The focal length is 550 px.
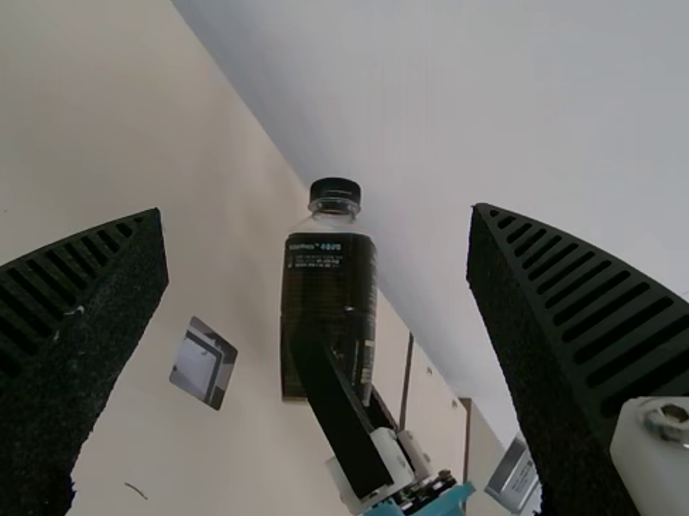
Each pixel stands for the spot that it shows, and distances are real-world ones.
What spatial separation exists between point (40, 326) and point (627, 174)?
0.58m

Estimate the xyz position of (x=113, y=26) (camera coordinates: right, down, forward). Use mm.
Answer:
(-167, -168, 388)

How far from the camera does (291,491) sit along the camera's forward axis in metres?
0.53

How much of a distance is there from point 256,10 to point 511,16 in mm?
217

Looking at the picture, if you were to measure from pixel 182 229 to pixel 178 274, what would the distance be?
0.04 m

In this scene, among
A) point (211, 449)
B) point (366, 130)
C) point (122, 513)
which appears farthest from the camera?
point (366, 130)

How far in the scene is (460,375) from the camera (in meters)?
0.97

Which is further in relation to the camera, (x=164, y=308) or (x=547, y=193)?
(x=547, y=193)

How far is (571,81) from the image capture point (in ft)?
1.57

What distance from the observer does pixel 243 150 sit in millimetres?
514

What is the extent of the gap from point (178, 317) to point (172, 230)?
0.221 feet

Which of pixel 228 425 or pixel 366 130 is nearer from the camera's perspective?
pixel 228 425

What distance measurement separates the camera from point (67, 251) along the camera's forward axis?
104 mm

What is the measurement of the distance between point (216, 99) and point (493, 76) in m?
0.25

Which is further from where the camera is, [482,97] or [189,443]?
[482,97]

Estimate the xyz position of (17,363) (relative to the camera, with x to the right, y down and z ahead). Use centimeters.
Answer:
(-4.7, 1.5, 8.0)

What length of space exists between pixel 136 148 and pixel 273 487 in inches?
12.52

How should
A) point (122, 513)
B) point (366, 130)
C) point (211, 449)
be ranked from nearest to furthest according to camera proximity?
point (122, 513) → point (211, 449) → point (366, 130)

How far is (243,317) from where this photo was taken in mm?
495

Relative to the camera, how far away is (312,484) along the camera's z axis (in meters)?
0.56

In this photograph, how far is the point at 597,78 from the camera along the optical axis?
0.47 metres

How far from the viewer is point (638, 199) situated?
57.5 centimetres

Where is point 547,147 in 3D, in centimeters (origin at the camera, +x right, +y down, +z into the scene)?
(20.4, -11.2, 54.4)
